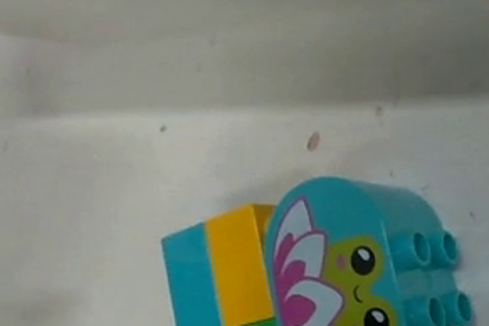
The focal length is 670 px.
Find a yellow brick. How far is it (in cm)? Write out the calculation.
Location: (232, 234)
Edges: (239, 209), (239, 325)
Apparent span = 325 − 209 = 116 px
True span ≈ 3.2 cm
Distance = focal length × true span / apparent span = 670 × 3.2 / 116 = 18.5 cm
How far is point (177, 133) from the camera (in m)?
0.24
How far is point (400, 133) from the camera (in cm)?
18.9
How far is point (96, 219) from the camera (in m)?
0.27
